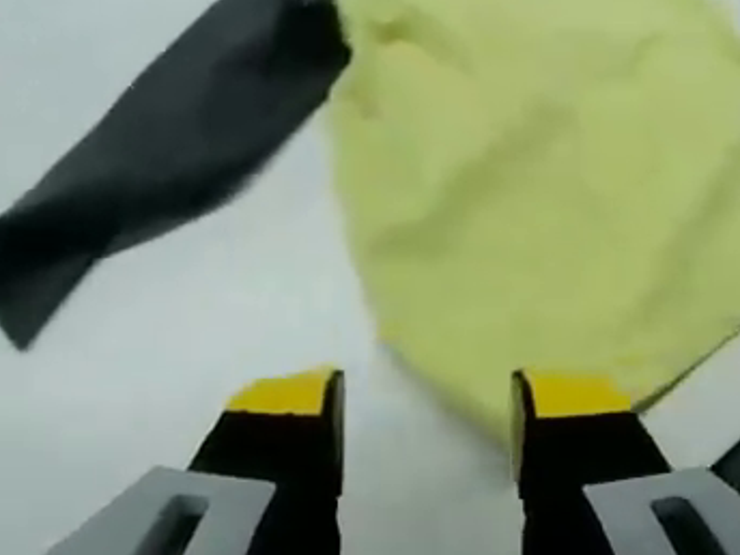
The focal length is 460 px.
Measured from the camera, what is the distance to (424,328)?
171 mm

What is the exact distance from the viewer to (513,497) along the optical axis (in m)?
0.142

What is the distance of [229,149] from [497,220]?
0.131 meters

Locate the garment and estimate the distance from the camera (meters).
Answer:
[581,138], 0.203 meters

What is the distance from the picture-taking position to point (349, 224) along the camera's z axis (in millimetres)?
192

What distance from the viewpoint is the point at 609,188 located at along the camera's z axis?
7.50 inches

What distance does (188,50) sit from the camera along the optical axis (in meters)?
0.246

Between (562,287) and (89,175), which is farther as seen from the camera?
(89,175)

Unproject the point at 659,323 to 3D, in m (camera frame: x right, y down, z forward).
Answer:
(0.117, 0.025, 0.161)

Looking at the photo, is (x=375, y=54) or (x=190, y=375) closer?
(x=190, y=375)

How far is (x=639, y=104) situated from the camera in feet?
0.696

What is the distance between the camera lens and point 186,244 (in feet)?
0.631

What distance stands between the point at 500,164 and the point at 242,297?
128 millimetres

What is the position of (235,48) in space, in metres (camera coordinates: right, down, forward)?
(-0.085, -0.132, 0.241)

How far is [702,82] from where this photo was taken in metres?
0.219

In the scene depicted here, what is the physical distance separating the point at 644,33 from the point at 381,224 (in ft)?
0.781

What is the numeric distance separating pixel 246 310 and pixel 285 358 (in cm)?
2.5

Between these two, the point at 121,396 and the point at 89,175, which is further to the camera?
the point at 89,175
